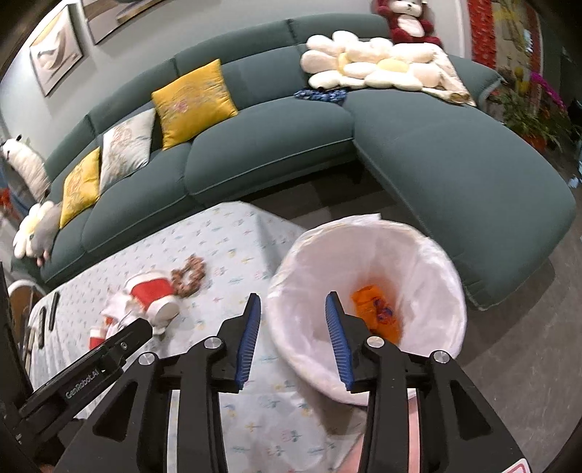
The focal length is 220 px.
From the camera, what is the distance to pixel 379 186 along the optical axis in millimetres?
1031

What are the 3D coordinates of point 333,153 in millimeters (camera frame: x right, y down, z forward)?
(161, -355, 822)

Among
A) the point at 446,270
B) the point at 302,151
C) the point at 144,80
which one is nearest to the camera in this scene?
the point at 446,270

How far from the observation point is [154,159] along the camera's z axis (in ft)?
2.975

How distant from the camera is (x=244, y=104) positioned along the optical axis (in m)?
1.022

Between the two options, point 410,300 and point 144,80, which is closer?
point 410,300

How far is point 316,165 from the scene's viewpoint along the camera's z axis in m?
0.864

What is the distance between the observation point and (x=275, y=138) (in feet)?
2.502

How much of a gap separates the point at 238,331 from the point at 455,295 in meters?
0.264

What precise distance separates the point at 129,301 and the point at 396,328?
51.5cm

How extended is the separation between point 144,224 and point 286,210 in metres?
0.658

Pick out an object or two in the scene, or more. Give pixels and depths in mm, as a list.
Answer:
- lined bin [429, 254]: 274 mm

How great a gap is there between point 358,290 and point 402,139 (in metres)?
0.474

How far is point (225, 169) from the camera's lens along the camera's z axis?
2.522 feet

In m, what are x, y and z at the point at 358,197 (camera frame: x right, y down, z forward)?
(0.312, -0.226, 1.021)

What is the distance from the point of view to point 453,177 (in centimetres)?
44.4

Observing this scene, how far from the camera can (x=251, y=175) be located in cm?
80.5

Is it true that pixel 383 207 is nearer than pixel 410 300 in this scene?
No
